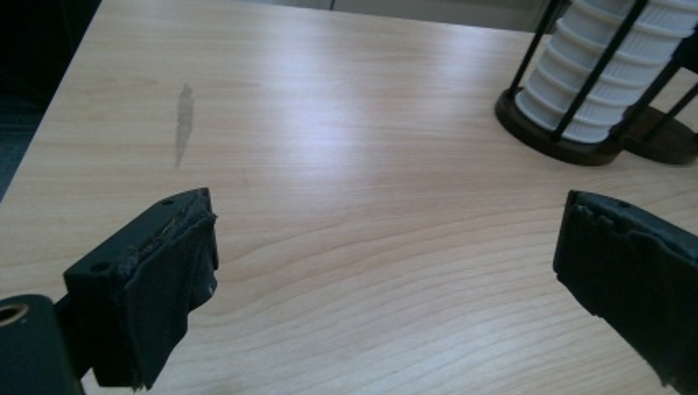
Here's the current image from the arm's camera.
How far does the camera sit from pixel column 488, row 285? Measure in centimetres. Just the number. 17.4
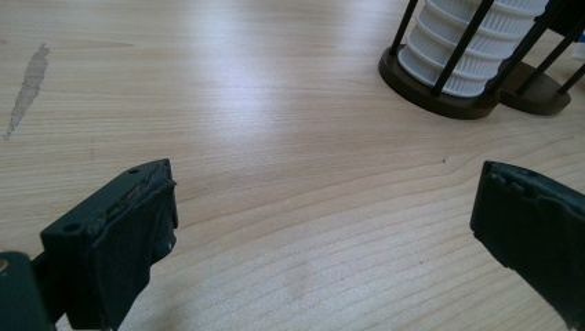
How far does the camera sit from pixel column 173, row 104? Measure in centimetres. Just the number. 17.9
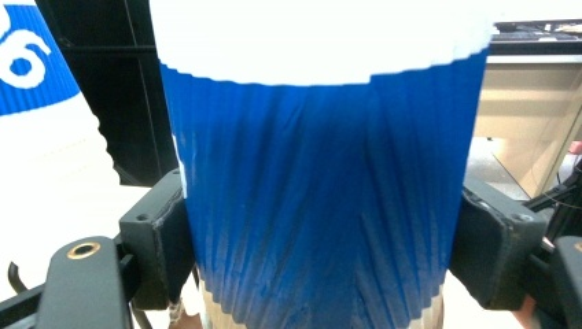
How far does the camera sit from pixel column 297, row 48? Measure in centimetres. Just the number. 4.1
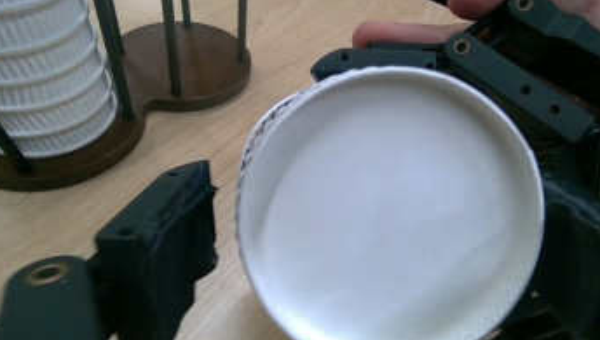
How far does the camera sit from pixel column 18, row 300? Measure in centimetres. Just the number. 6.7
